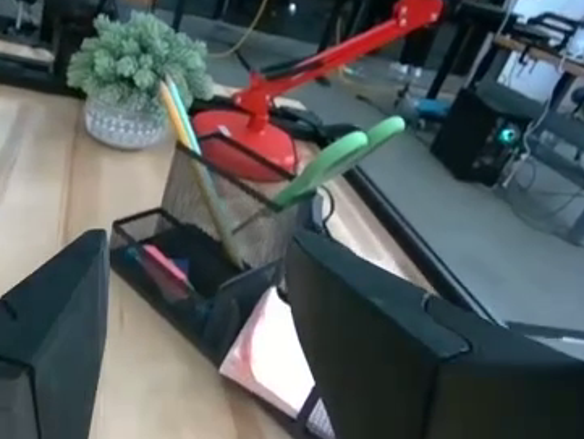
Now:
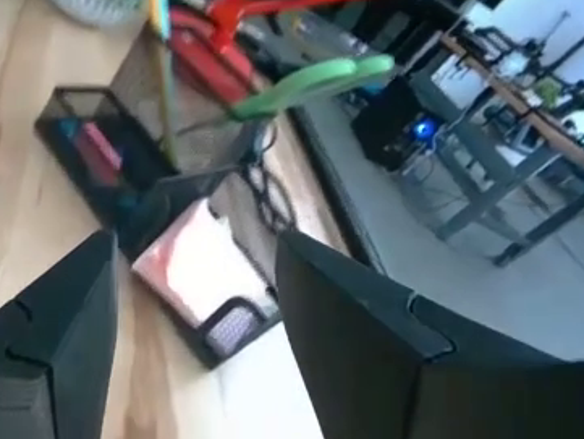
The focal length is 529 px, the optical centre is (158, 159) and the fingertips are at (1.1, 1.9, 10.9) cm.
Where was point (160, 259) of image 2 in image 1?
[243, 358]
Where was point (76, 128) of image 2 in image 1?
[140, 252]
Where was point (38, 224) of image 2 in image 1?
[125, 350]
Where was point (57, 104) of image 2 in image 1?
[117, 235]
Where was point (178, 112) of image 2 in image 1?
[227, 213]
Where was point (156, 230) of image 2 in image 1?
[233, 332]
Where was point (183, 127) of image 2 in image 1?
[237, 224]
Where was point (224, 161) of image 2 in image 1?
[282, 246]
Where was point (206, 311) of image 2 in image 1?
[299, 398]
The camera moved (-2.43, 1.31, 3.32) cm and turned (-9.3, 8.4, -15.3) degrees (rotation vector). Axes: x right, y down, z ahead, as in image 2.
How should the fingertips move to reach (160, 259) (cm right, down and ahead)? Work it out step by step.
Match in image 1: (243, 358)
Lens distortion: small
Without the rotation = (243, 358) rotated by (9.3, -8.4, 15.3) degrees = (122, 269)
Shift in x = 122 - 160 = -38 px
Pixels from centre = 122 - 158 = -36 px
Depth = (focal length * move right - pixels from centre * move ahead) / shift = (529 * (-2.43) - (-36) * 3.32) / (-38) = (-1285.47 - (-119.52)) / (-38) = -1165.95 / (-38) = 30.7 cm
Right of the camera = (x - centre x) * depth / focal length = (160 - 158) * 30.7 / 529 = 0.1 cm
Down from the camera = (y - centre y) * depth / focal length = (259 - 159) * 30.7 / 529 = 5.8 cm
From the fingertips = (right, down, depth) - fingertips = (0.1, 5.8, 30.7) - (1.1, 1.9, 10.9) = (-1.0, 3.9, 19.8) cm
Between the fingers? no
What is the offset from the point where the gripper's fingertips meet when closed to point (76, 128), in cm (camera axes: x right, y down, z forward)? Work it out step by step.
Match in image 1: (140, 252)
Lens distortion: small
Without the rotation = (140, 252) rotated by (9.3, -8.4, 15.3) degrees = (50, 149)
Shift in x = 50 - 76 = -26 px
Pixels from centre = 50 - 158 = -108 px
Depth = (focal length * move right - pixels from centre * move ahead) / shift = (529 * (-2.43) - (-108) * 3.32) / (-26) = (-1285.47 - (-358.56)) / (-26) = -926.91 / (-26) = 35.7 cm
Right of the camera = (x - centre x) * depth / focal length = (76 - 158) * 35.7 / 529 = -5.5 cm
Down from the camera = (y - centre y) * depth / focal length = (128 - 159) * 35.7 / 529 = -2.1 cm
From the fingertips = (right, down, depth) - fingertips = (-5.5, -2.1, 35.7) - (1.1, 1.9, 10.9) = (-6.6, -4.0, 24.8) cm
Between the fingers? no
